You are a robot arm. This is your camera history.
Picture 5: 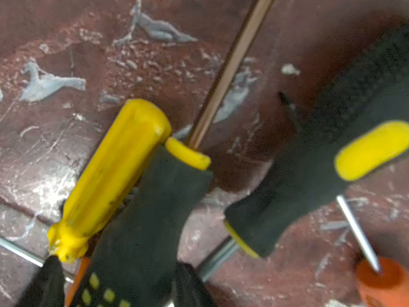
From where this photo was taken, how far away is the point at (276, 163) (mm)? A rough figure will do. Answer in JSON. {"answer_mm": 100}
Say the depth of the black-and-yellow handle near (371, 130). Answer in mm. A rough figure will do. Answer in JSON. {"answer_mm": 91}
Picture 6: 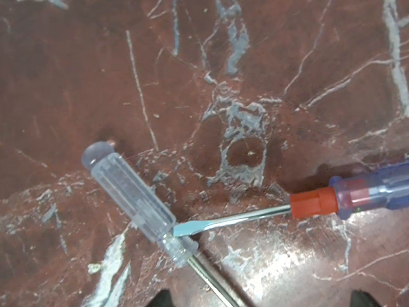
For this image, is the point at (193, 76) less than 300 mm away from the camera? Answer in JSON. {"answer": true}
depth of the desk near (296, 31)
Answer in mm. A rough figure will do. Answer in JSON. {"answer_mm": 126}
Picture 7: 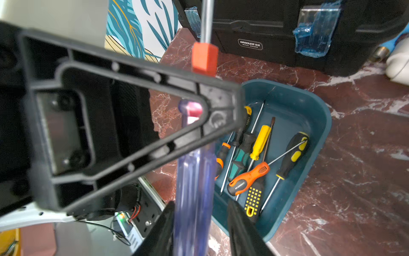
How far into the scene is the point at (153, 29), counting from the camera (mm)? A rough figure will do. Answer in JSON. {"answer_mm": 572}
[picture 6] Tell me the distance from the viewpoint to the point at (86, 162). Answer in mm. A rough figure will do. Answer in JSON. {"answer_mm": 149}
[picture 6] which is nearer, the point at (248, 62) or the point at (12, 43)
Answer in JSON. {"answer": "point at (248, 62)"}
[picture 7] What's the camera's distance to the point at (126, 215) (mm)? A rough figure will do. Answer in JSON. {"answer_mm": 394}
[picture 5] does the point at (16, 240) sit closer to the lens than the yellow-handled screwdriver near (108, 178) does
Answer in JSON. {"answer": false}
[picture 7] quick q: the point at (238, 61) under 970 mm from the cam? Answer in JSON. {"answer": true}
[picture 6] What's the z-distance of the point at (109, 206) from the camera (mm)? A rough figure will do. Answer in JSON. {"answer_mm": 164}
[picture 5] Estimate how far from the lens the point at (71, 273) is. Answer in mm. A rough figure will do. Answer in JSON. {"answer_mm": 112}
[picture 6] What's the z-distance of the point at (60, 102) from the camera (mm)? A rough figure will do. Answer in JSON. {"answer_mm": 165}
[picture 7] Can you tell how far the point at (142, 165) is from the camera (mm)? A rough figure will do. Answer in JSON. {"answer_mm": 64}
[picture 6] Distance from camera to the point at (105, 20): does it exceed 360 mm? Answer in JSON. {"answer": false}
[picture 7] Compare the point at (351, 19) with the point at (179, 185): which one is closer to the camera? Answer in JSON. {"answer": "point at (179, 185)"}
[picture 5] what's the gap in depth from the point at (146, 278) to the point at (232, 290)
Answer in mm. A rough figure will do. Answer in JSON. {"answer_mm": 58}
